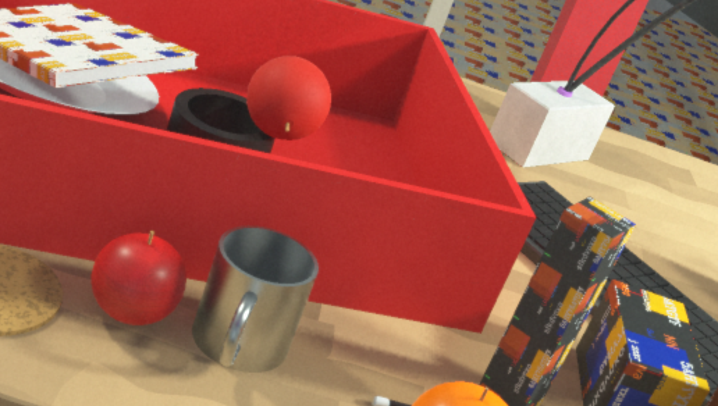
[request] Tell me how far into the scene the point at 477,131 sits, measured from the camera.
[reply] 1.005 metres
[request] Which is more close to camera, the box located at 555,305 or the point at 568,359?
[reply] the box located at 555,305
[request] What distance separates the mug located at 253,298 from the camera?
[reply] 0.741 metres
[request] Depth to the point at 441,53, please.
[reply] 1.147 metres
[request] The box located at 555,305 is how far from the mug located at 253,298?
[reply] 0.217 metres
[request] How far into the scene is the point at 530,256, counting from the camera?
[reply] 1.073 metres
